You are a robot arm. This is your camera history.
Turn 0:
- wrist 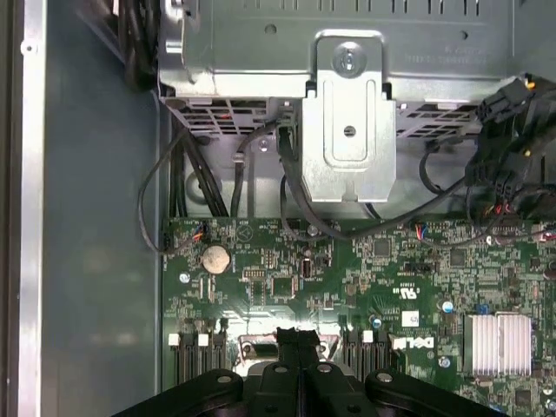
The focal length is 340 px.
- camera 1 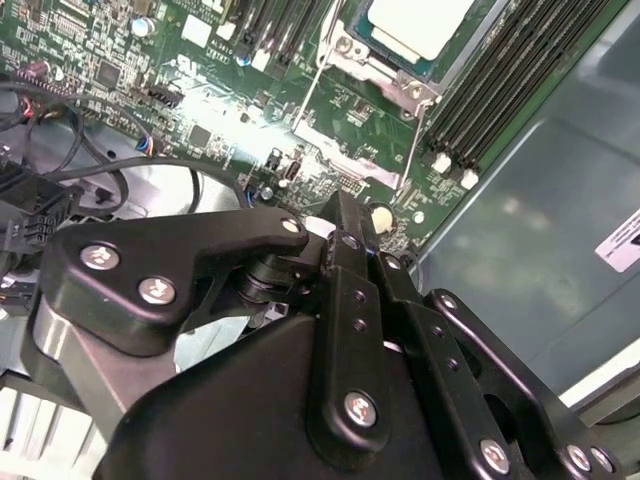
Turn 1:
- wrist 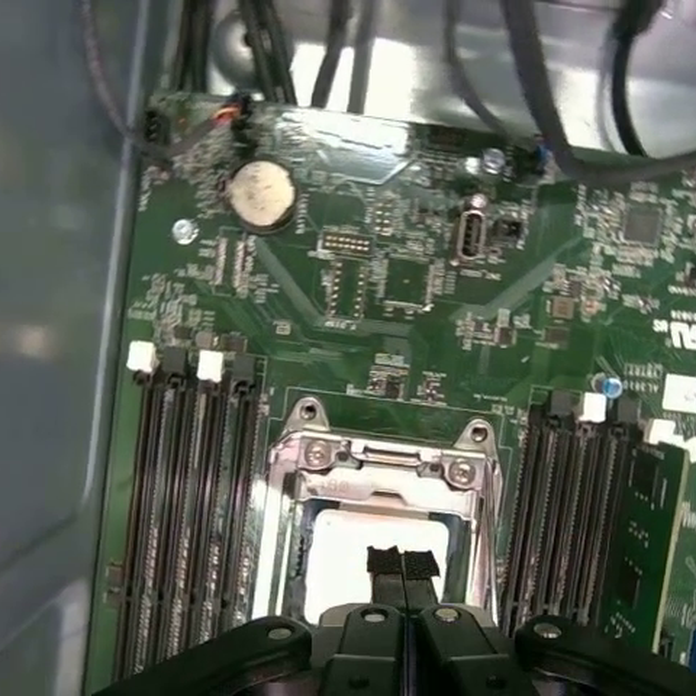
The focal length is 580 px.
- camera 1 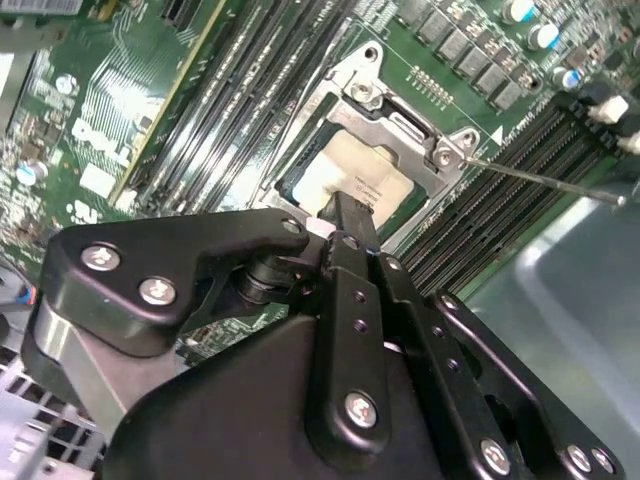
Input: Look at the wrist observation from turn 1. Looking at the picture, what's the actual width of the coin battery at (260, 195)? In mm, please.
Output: 23 millimetres.
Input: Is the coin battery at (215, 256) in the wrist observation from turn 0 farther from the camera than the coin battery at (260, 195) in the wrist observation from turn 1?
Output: Yes.
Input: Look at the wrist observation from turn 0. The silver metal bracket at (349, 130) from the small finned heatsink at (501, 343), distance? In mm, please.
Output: 203 millimetres.
